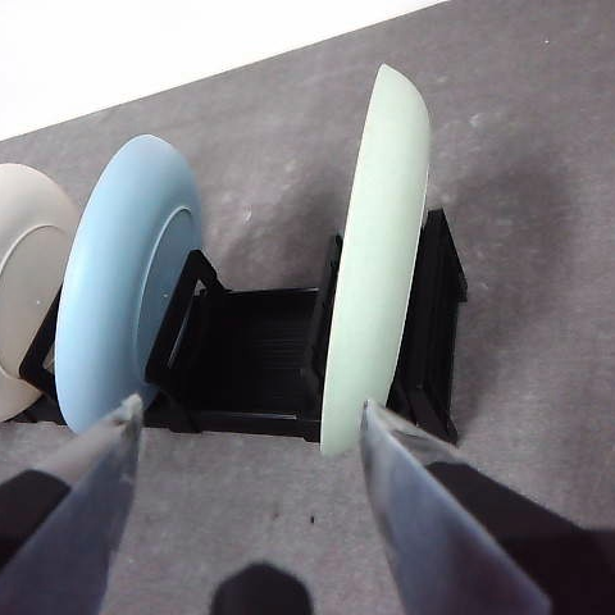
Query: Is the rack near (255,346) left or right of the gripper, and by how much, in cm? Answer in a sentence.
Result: I need to move sideways to line up with the rack near (255,346), and the move is 0.3 centimetres right.
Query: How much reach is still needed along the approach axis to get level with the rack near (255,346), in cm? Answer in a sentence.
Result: In the pointing direction, the distance still to close between the jaws and the rack near (255,346) is 28.0 centimetres.
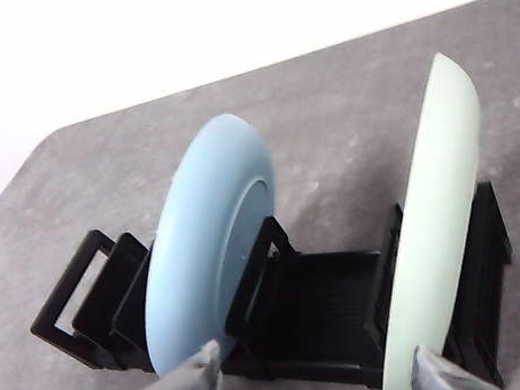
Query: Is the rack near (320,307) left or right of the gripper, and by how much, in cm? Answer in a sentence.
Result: I need to move sideways to line up with the rack near (320,307), and the move is 0.4 centimetres right.
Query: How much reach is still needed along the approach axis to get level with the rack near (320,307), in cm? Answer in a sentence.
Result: In the pointing direction, the distance still to close between the jaws and the rack near (320,307) is 27.6 centimetres.
